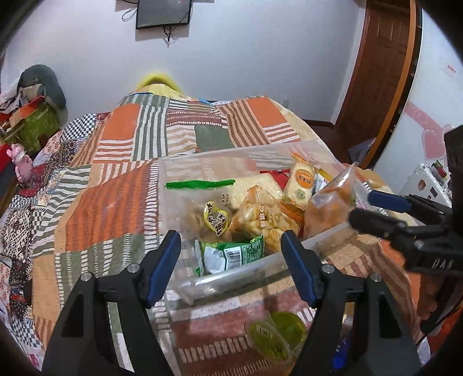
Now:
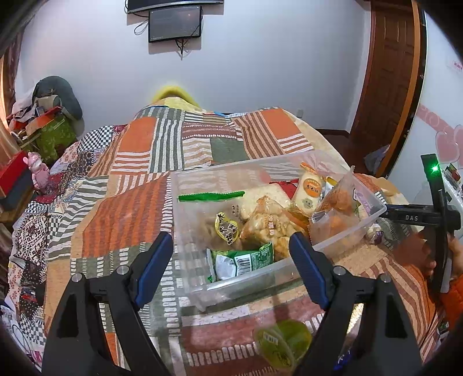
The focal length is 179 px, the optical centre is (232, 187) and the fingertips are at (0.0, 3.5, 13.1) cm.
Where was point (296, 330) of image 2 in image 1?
[289, 323]
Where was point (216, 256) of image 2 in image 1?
[205, 248]
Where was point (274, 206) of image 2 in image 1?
[265, 196]
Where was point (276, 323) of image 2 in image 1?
[269, 316]
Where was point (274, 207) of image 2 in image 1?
[266, 198]
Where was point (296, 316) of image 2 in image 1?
[287, 307]
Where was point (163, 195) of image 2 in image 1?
[147, 183]
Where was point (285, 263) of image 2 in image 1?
[275, 258]
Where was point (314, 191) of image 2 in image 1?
[306, 182]
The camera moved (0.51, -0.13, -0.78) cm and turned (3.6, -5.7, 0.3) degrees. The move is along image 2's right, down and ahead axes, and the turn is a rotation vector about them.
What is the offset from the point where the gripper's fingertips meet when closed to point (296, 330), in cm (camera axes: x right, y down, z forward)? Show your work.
Match in image 1: (289, 323)
Lens distortion: too large to triangulate
Depth by eye ≈ 12.2 cm
Right of the camera ≈ 6.2 cm
Down from the camera ≈ 13.9 cm
Offset = (right, down, depth) - fingertips = (6.2, 13.9, 12.2) - (0.0, 3.5, 13.1) = (6.2, 10.4, -0.9) cm
Between the fingers? no
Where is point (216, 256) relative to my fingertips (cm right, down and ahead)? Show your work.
Match in image 1: (205, 248)
Lens distortion: small
Without the rotation = (205, 248) rotated by (-3.6, 5.7, -0.3) degrees = (223, 260)
Shift in x = 223 - 216 = 7 px, too small to triangulate
Depth by eye ≈ 15.9 cm
Right of the camera ≈ -1.5 cm
Down from the camera ≈ 6.5 cm
Offset = (right, down, depth) - fingertips = (-1.5, 6.5, 15.9) - (0.0, 3.5, 13.1) = (-1.5, 3.0, 2.8) cm
Between the fingers? no
